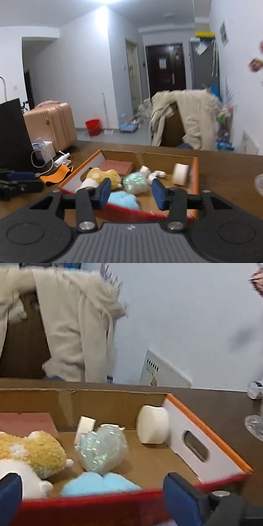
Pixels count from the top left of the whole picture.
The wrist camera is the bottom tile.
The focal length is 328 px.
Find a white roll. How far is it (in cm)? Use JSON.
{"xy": [153, 424], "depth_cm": 49.2}
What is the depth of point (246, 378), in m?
1.028
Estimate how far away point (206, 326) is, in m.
1.242
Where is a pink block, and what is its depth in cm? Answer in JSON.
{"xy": [18, 423], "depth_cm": 44.8}
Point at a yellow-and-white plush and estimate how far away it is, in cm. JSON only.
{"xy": [25, 452], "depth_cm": 35.7}
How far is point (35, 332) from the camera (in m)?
1.142
